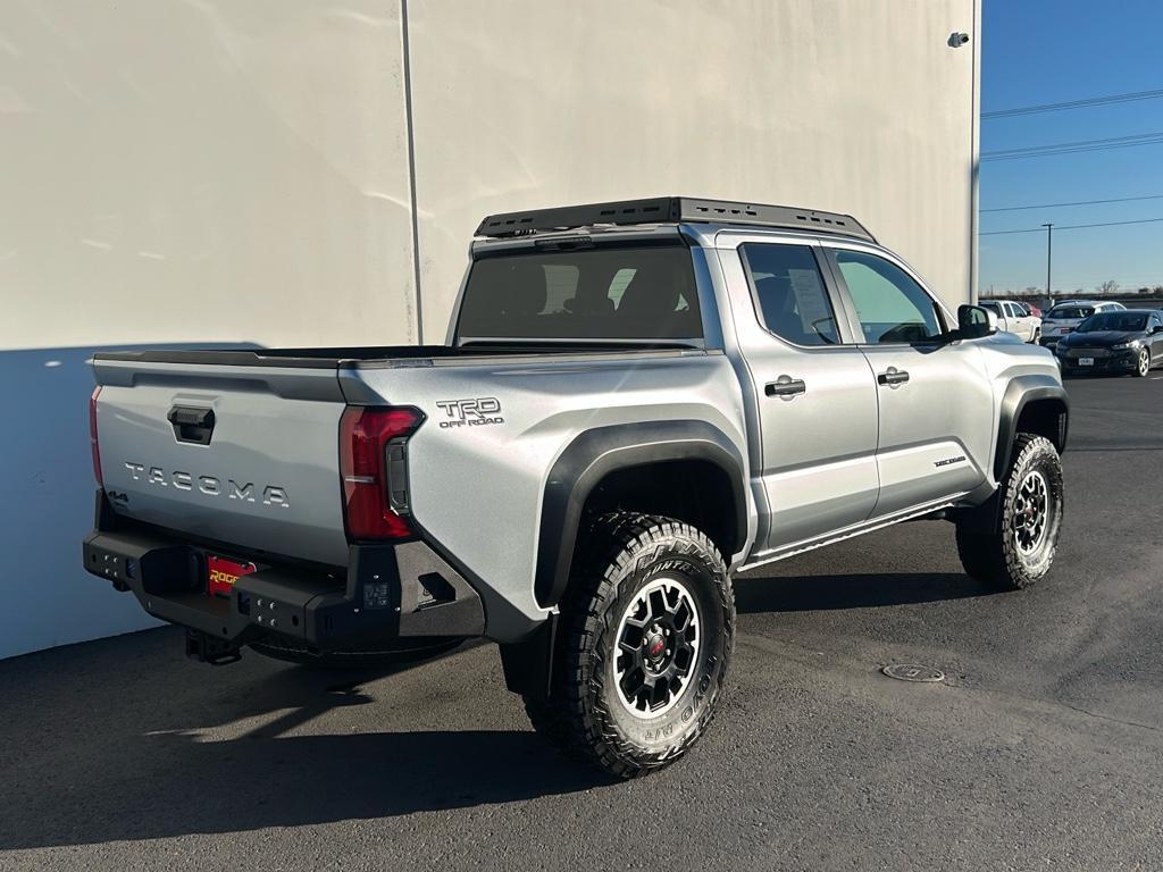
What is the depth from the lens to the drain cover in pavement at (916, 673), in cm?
471.9
